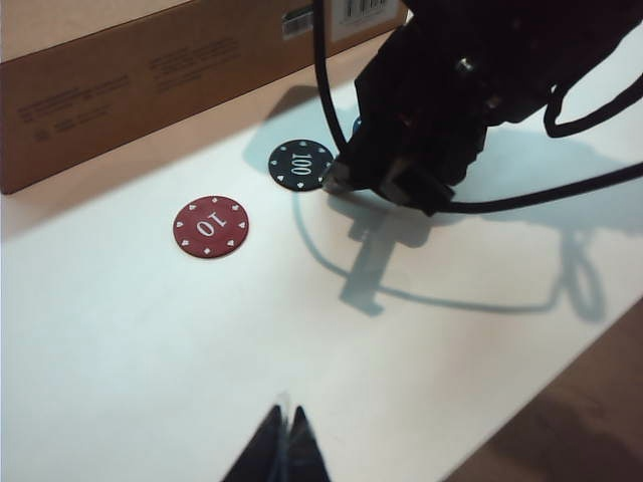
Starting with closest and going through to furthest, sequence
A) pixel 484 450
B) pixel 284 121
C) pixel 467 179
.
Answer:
pixel 484 450 < pixel 467 179 < pixel 284 121

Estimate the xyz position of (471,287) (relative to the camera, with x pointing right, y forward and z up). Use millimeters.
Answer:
(70, 225, -22)

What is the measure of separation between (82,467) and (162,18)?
208mm

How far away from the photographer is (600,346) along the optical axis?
217mm

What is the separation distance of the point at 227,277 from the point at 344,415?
8.5cm

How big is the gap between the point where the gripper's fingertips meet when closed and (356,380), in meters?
0.107

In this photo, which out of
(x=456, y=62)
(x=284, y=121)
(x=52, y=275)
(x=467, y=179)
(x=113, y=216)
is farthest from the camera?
(x=284, y=121)

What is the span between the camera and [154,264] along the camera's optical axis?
22.5cm

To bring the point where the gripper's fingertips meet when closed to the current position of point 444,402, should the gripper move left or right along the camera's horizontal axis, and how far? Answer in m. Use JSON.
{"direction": "right", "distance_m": 0.058}

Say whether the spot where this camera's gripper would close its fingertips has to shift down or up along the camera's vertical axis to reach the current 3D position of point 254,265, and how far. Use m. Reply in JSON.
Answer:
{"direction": "up", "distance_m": 0.026}

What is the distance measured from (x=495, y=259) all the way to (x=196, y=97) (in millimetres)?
196

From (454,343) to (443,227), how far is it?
6.5cm

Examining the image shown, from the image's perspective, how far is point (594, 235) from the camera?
0.245 meters

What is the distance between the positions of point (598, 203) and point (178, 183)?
0.236 meters

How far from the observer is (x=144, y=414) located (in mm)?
187

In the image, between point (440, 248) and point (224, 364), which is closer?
point (224, 364)

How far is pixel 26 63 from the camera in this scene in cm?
20.8

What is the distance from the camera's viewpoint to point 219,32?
25.7 cm

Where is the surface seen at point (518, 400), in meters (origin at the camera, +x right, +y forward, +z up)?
(0.080, 0.195, -0.067)

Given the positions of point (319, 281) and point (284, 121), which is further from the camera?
point (284, 121)

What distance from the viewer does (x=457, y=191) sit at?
0.260m

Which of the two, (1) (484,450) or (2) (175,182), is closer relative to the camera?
(1) (484,450)

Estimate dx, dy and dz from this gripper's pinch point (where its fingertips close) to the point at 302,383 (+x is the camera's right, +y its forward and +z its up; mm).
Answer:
(-2, 101, -23)

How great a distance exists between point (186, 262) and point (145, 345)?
0.146ft

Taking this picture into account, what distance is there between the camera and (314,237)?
0.781ft

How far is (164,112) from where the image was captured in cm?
27.0

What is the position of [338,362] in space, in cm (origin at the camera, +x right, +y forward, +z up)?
(0.4, 20.2, -5.3)
